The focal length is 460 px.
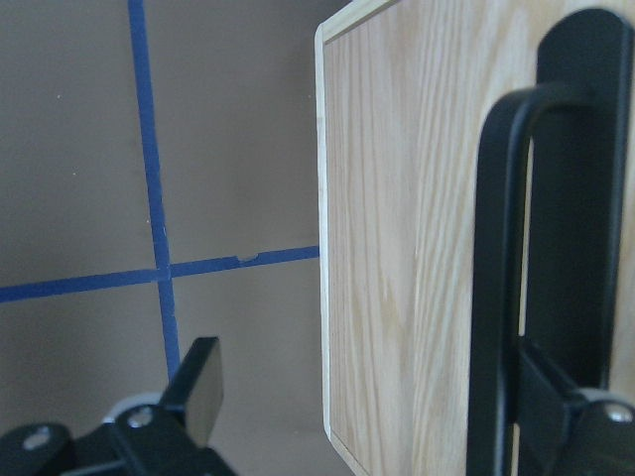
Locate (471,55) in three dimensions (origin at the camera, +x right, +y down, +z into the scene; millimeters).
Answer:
(63, -79, 201)

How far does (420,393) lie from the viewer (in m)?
0.260

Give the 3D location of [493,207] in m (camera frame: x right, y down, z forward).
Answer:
(0.048, -0.008, 0.133)

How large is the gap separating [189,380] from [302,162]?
0.868 ft

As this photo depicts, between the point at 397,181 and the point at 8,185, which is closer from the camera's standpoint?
the point at 397,181

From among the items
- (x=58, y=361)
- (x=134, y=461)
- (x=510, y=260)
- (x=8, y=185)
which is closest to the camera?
(x=134, y=461)

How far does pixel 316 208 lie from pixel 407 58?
0.514 feet

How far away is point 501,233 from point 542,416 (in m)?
0.049

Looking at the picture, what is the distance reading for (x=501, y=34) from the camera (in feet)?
0.607

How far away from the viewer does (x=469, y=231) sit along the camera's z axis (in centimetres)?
21.3

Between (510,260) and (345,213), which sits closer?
(510,260)

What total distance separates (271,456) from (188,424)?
0.315 meters

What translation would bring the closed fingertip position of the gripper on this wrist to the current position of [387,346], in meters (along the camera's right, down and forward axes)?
(0.027, 0.030, 0.132)

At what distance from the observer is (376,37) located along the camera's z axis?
0.894ft

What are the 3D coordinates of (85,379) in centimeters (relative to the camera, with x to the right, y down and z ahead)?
(-16.8, 10.0, 32.4)

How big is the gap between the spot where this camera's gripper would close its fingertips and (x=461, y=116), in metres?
0.118

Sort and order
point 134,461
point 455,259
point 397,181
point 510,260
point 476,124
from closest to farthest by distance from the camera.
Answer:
point 134,461, point 510,260, point 476,124, point 455,259, point 397,181

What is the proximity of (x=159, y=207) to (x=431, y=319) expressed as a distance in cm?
20.2

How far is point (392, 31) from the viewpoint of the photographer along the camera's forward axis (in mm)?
256

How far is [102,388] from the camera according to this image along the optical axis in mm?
329

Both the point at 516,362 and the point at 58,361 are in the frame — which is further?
the point at 58,361

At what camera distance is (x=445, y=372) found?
0.780ft

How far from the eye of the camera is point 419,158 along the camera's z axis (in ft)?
0.797

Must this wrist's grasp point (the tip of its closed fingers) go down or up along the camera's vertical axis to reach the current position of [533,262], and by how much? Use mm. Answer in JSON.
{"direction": "up", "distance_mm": 30}

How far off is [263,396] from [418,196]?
0.225 meters

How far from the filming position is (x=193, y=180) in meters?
0.334

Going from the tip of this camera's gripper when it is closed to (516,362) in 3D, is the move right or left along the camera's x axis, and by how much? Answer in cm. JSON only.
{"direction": "right", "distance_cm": 4.3}
